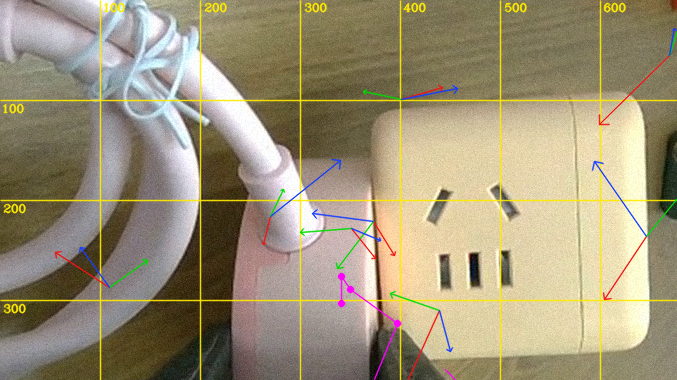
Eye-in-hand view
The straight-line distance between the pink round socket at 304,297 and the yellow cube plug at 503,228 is 45 mm.
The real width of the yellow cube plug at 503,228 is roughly 57 mm.
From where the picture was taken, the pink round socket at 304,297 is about 136 mm away.
